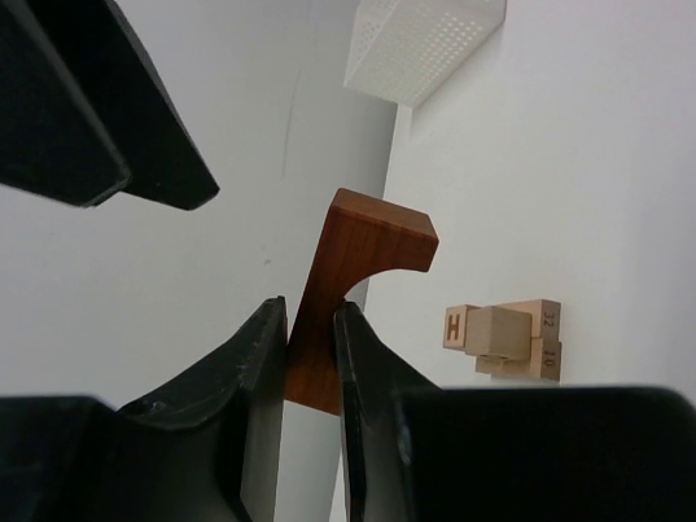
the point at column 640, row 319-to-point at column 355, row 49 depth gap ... 37.8 centimetres
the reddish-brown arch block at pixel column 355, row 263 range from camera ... 13.3 centimetres
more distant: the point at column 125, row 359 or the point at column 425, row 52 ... the point at column 125, row 359
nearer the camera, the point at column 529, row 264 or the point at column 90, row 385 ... the point at column 529, row 264
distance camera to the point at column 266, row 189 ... 75.4 centimetres
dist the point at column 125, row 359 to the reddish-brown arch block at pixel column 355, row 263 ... 63.4 centimetres
